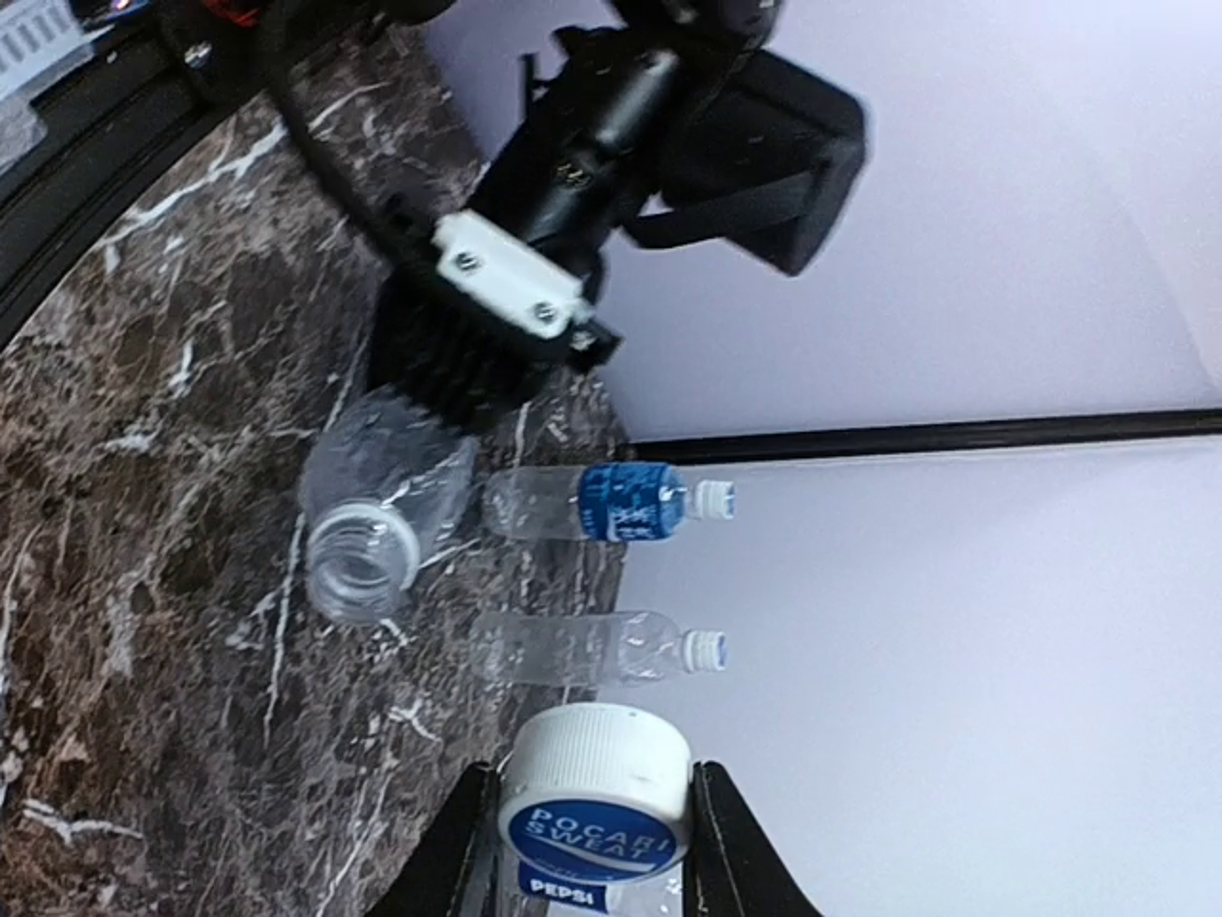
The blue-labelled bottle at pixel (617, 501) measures 6.1 cm across.
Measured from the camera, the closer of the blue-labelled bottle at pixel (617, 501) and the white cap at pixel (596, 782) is the white cap.
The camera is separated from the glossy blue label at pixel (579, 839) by 8.2 cm.
